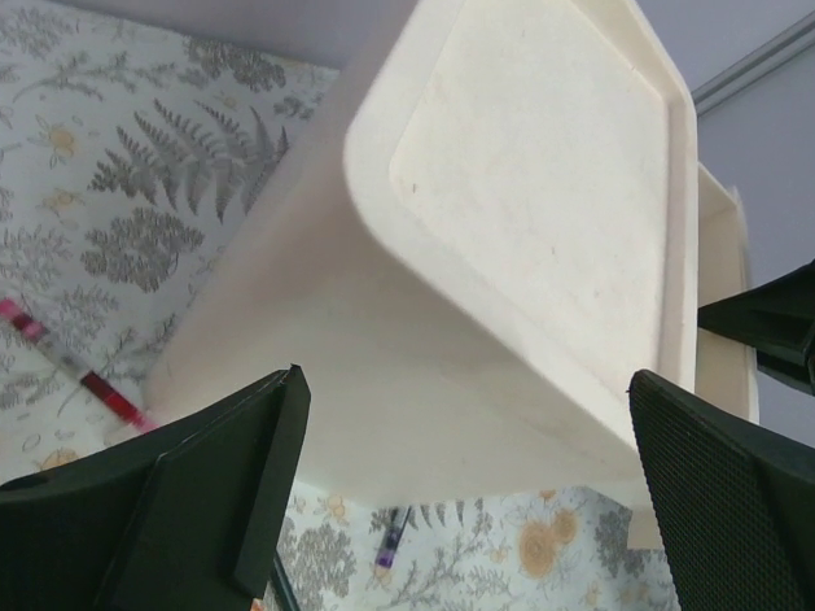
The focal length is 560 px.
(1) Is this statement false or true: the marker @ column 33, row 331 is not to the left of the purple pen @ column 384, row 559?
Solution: false
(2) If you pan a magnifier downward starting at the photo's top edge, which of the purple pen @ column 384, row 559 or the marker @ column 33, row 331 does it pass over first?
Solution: the marker
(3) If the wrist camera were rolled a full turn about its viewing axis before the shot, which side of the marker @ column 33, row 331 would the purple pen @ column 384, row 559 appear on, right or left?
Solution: right
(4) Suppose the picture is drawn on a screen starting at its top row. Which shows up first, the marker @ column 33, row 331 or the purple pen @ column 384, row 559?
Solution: the marker
